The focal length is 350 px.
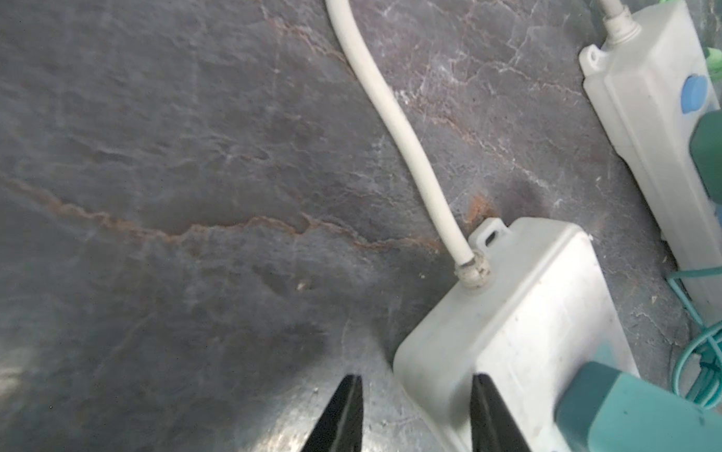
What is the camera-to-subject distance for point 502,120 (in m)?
0.132

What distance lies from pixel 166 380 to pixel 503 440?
0.266 feet

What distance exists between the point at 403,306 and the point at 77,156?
9.4cm

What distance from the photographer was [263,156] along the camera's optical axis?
10.0 cm

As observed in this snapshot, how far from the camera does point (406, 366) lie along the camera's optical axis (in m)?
0.111

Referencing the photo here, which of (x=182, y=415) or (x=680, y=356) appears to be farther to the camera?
(x=680, y=356)

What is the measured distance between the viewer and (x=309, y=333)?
0.111 meters

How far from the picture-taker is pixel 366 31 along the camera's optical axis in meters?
0.107

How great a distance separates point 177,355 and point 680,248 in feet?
0.810

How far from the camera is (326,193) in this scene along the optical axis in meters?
0.108

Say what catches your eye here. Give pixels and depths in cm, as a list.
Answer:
- strip [501,339]: 10.0 cm

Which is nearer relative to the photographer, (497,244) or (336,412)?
(336,412)

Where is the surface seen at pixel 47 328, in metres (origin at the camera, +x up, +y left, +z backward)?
(-0.020, 0.066, -0.088)

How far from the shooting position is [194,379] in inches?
3.95

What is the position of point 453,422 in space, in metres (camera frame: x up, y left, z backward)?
(-0.049, -0.026, -0.096)

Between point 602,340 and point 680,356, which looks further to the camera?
point 680,356

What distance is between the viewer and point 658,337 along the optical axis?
19.7 centimetres
